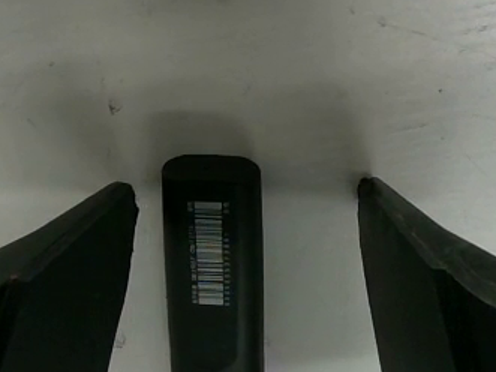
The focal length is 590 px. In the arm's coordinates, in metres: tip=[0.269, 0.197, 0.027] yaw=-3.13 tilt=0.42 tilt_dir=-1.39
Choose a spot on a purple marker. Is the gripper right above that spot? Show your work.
Purple marker: at (212, 191)
Where the gripper would land: (246, 193)
Error right in the picture ≈ -0.007 m
Error up in the picture ≈ 0.006 m
Picture right, in the arm's axes = (cos(yaw), sin(yaw)) = (cos(-3.13), sin(-3.13)) = (-1.000, -0.012)
Picture up, in the arm's axes = (-sin(yaw), cos(yaw)) = (0.012, -1.000)
Move = error right × picture right + error up × picture up = -0.007 × (-1.000, -0.012) + 0.006 × (0.012, -1.000) = (0.007, -0.006) m
Target = tip + move = (0.269, 0.197) + (0.007, -0.006) = (0.276, 0.191) m
Distance to move = √(0.007² + (-0.006)²) = 0.009 m
Lined up (within 0.02 m)? 0.009 < 0.02, so yes
